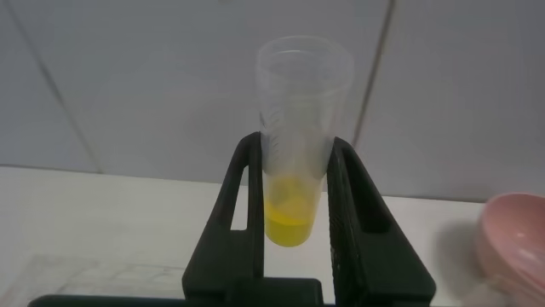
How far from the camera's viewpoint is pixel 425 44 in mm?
287

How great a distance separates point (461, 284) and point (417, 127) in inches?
7.82

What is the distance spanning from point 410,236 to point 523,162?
184 millimetres

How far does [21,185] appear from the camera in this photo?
1.416 ft

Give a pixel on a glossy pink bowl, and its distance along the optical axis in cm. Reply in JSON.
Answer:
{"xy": [516, 238], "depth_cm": 34.8}

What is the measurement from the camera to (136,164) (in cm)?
42.8

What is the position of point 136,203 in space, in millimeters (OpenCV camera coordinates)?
(-200, 70, 412)

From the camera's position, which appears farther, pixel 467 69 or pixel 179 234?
pixel 179 234

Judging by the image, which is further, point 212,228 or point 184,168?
point 184,168

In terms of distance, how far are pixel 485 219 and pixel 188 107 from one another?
0.400 meters

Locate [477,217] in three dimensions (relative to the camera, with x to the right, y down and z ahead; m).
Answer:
(0.307, 0.090, 0.406)

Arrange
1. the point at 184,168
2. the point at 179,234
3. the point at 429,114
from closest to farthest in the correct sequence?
the point at 429,114, the point at 179,234, the point at 184,168

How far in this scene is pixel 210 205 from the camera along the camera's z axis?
41.4cm

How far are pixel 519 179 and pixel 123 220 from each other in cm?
56.9

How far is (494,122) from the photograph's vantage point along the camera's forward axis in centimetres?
33.8

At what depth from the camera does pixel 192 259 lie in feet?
0.240

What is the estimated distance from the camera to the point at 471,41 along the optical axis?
28.0 centimetres

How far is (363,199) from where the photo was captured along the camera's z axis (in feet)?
0.298
